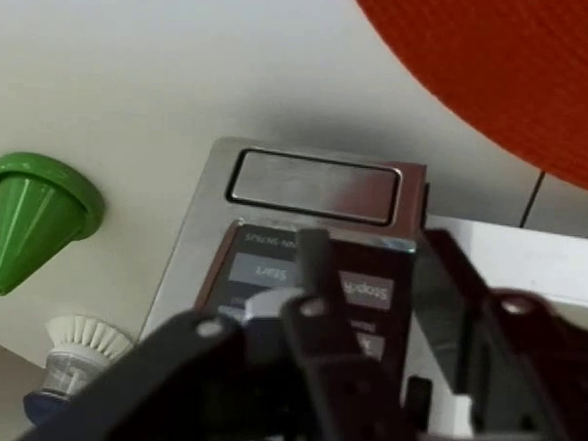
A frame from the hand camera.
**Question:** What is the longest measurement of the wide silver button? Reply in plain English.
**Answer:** About 6.4 centimetres.

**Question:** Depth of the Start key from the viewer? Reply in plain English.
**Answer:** I'd say 25.8 centimetres.

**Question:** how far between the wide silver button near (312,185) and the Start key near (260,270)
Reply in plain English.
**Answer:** That's roughly 4.3 centimetres.

